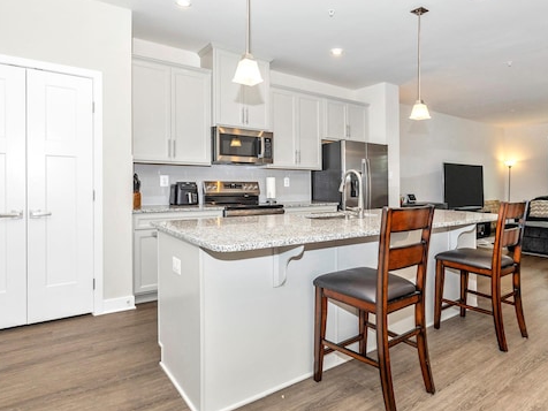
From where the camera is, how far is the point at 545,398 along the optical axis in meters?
1.84

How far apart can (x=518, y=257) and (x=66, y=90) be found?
3764 mm

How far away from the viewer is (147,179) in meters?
4.11

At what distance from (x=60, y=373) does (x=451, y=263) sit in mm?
2635

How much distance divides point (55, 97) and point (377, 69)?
361cm

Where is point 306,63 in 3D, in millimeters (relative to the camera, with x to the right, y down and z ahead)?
(423, -1788, 4531)

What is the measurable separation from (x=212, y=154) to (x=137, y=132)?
806 millimetres

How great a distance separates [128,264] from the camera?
340cm

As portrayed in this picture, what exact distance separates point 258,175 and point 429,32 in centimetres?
258

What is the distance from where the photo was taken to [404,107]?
22.2 feet

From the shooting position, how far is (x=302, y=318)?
2.10 meters

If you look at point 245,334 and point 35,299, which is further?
point 35,299

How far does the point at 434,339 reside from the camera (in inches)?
103

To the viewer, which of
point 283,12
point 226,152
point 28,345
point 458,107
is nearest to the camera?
point 28,345

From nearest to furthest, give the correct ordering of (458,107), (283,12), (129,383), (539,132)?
(129,383) → (283,12) → (458,107) → (539,132)

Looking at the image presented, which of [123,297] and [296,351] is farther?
[123,297]

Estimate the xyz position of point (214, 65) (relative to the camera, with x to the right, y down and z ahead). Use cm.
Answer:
(-64, -155, 402)

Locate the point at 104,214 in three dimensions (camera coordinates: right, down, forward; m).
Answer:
(-1.46, 0.07, 3.28)

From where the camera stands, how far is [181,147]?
3.95 meters

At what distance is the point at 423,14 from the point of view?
313 centimetres

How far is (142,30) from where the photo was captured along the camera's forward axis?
3721mm

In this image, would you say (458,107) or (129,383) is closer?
(129,383)

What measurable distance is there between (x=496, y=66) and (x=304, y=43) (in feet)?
8.44
